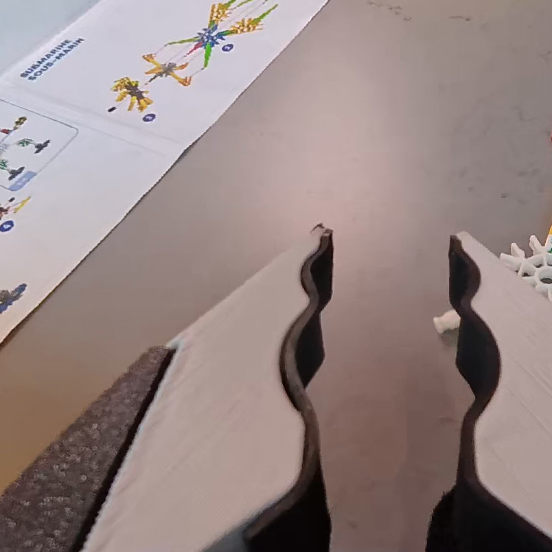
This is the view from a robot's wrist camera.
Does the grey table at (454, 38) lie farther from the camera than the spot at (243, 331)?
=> Yes
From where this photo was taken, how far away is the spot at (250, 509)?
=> Close to 7.0 centimeters.
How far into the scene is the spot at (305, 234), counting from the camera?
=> Looks like 23.4 centimeters.
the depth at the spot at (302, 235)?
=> Roughly 23.5 centimeters from the viewpoint.
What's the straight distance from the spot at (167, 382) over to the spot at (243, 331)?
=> Just about 1.6 centimeters.
